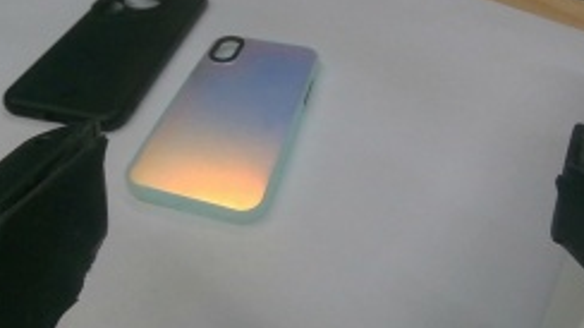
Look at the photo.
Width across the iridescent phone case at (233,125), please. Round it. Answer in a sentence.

The width of the iridescent phone case at (233,125) is 7 centimeters.

